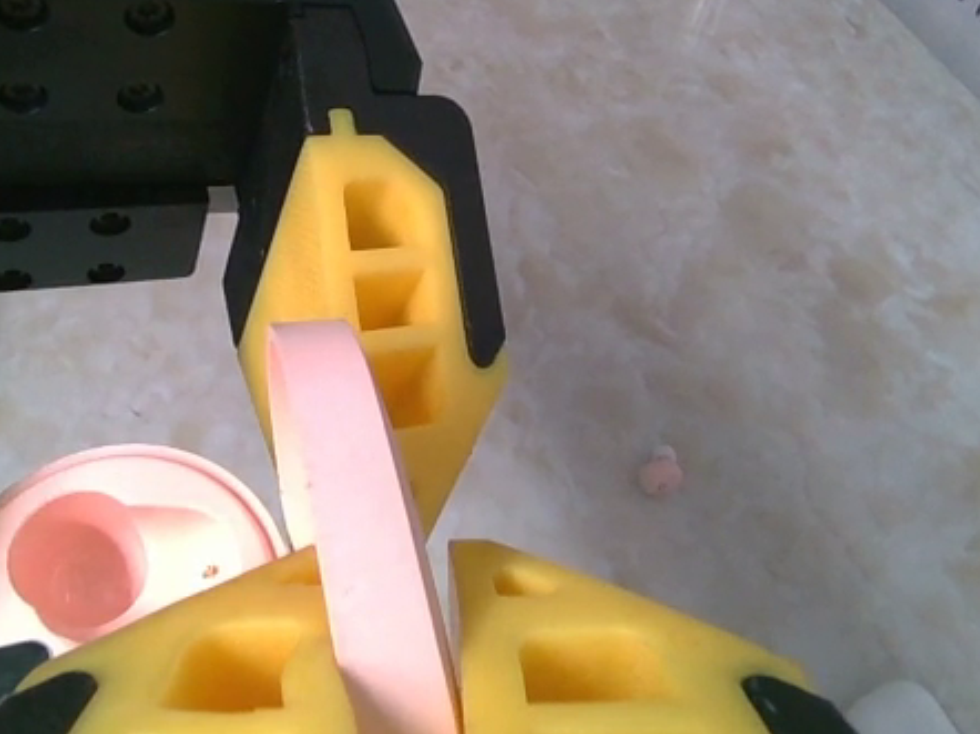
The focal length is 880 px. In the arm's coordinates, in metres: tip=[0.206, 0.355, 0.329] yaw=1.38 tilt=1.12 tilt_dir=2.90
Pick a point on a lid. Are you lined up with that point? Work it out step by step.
Lid: pixel (353, 533)
Where the gripper would land, going straight down: (425, 580)
Gap right in the image ≈ -0.008 m
Gap up in the image ≈ -0.006 m (measured in the arm's xy plane; from this camera angle, the point appears above the landing spot)
Image right, in the arm's axes = (cos(yaw), sin(yaw)) = (cos(1.38), sin(1.38)) = (0.190, 0.982)
Image up, in the arm's axes = (-sin(yaw), cos(yaw)) = (-0.982, 0.190)
Move = gap right × image right + gap up × image up = -0.008 × (0.190, 0.982) + (-0.006) × (-0.982, 0.190) = (0.004, -0.009) m
Target = tip + move = (0.206, 0.355) + (0.004, -0.009) = (0.210, 0.346) m
Length of the move = √(0.004² + (-0.009)²) = 0.010 m
Lined up (within 0.02 m)? 0.010 < 0.02, so yes
